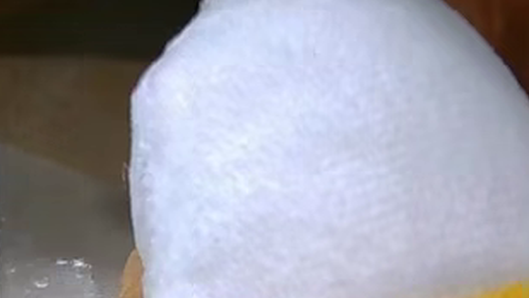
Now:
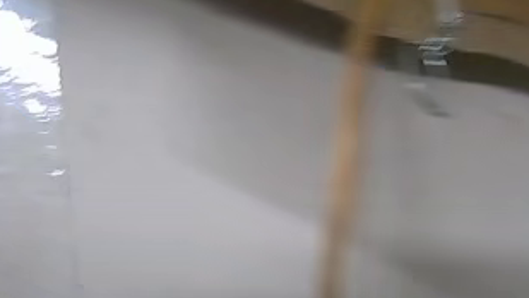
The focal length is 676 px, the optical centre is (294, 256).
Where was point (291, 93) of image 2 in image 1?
hidden
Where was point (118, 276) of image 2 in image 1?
out of view
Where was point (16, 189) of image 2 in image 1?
out of view
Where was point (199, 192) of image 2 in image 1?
out of view
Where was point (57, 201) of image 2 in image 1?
out of view
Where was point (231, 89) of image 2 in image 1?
hidden
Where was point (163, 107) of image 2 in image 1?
out of view
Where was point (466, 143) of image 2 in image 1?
hidden
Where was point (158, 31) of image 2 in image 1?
hidden
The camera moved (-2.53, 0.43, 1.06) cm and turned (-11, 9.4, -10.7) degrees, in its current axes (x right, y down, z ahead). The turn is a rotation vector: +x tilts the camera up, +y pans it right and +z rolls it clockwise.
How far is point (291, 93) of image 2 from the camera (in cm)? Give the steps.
Same point in image 1: hidden, so can't triangulate
Depth by eye ≈ 16.9 cm
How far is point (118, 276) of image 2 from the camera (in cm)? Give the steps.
Same point in image 1: out of view, so can't triangulate
Depth by eye ≈ 15.0 cm
